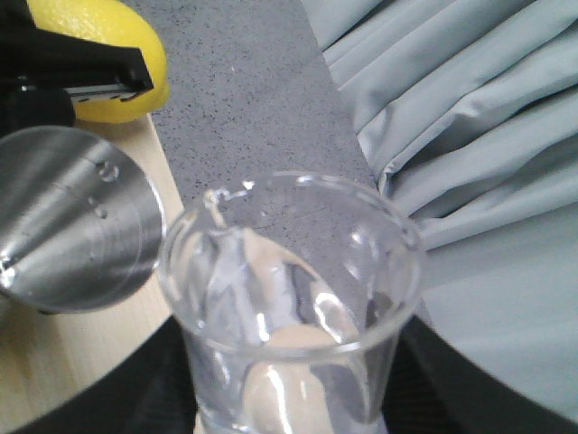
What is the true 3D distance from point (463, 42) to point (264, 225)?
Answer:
46.2 centimetres
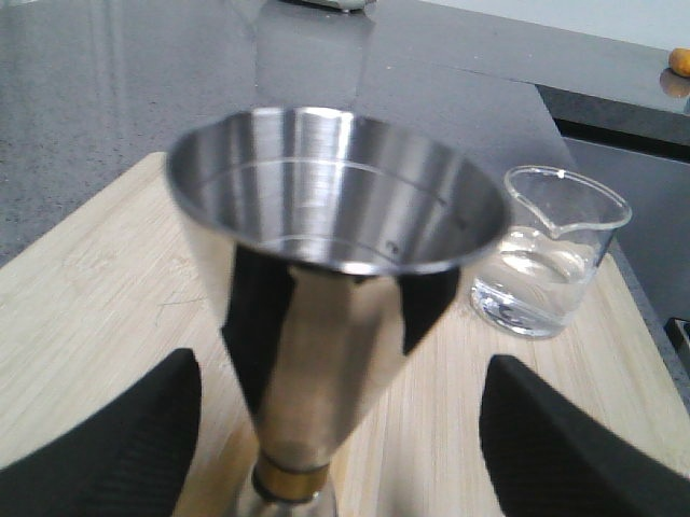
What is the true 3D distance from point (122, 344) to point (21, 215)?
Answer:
13.2 centimetres
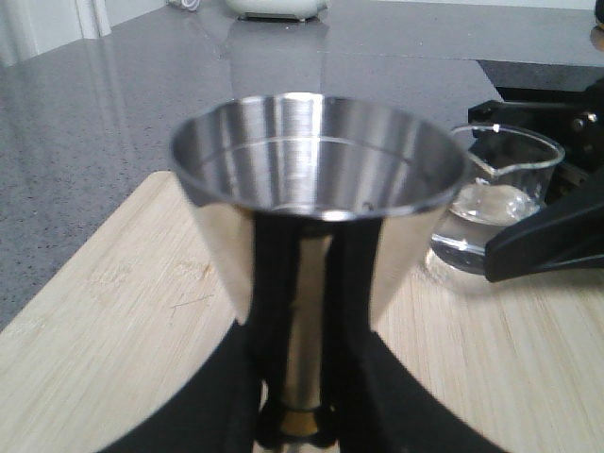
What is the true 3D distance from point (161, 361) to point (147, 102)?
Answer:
37.9 centimetres
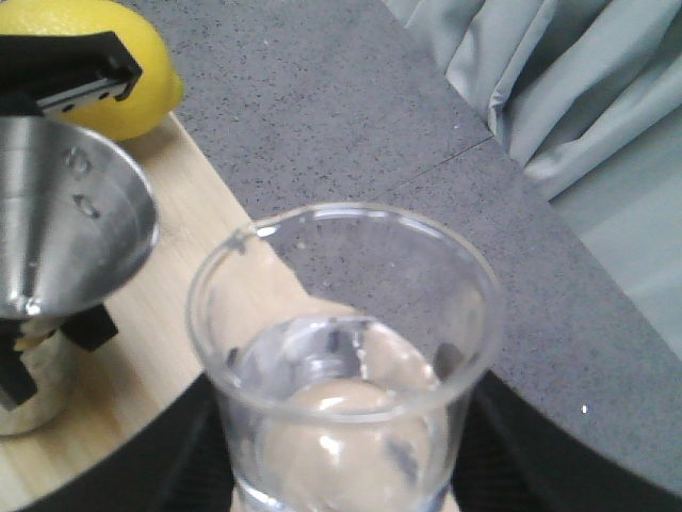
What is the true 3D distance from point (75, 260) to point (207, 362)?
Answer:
4.6 centimetres
